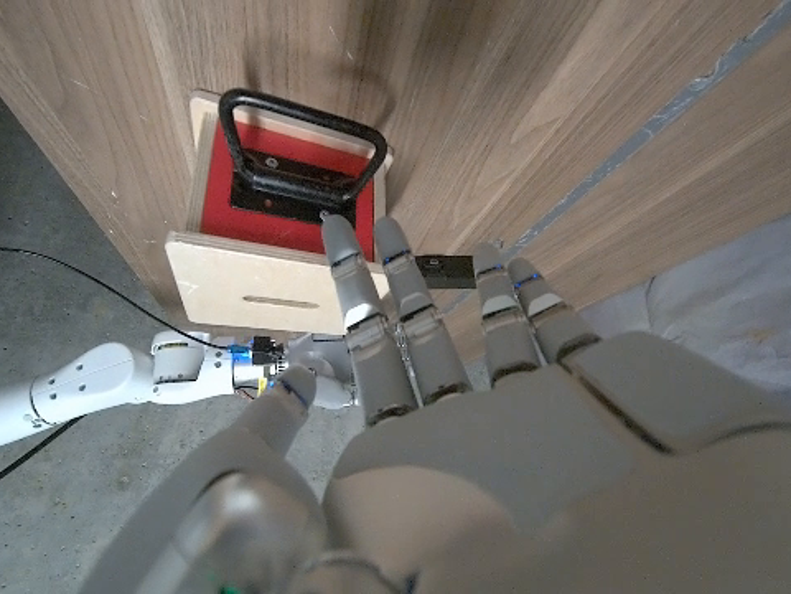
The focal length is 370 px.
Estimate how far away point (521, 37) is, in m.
0.223
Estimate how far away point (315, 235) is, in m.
0.258
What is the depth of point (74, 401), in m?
0.407
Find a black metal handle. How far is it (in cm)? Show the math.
Pixel: (330, 197)
Endpoints: (281, 195), (309, 107)
Size in pixels = √((309 - 281)² + (195 - 107)²) = 92 px
True size ≈ 6.0 cm
Distance from the camera = focal length · true size / size in pixels = 370 · 6.0 / 92 = 24.1 cm
